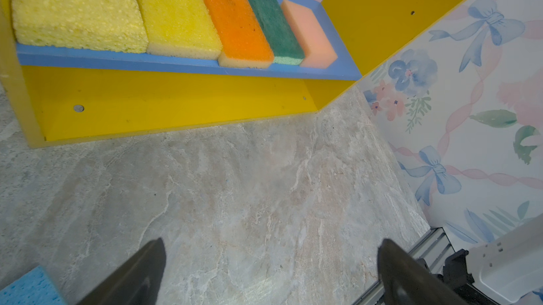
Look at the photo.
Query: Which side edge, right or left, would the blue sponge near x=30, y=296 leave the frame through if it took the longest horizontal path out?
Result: right
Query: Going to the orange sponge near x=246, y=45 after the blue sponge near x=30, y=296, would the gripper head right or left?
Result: right
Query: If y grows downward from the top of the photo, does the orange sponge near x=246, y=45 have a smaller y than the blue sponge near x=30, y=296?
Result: yes
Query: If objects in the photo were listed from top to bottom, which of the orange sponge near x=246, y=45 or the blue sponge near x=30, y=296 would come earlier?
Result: the orange sponge
